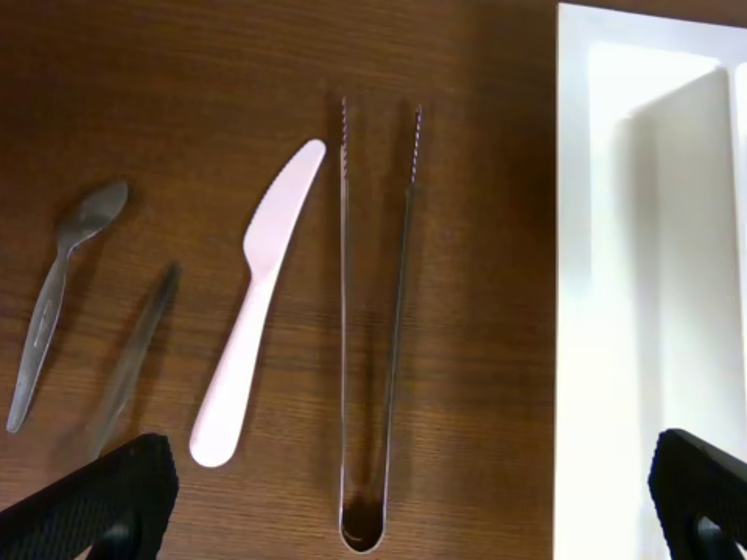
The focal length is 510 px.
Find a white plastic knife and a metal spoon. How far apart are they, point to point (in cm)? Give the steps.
White plastic knife: pixel (252, 329), depth ≈ 25.1 cm
Metal spoon: pixel (55, 293), depth ≈ 24.6 cm
Difference across the image ≈ 9.8 cm
Depth difference = 25.1 − 24.6 = 0.5 cm
Distance = √(difference across the image² + depth difference²) = √(9.8² + 0.5²) = 9.8 cm
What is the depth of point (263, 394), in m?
0.249
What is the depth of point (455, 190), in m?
0.280
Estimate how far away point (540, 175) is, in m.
0.287
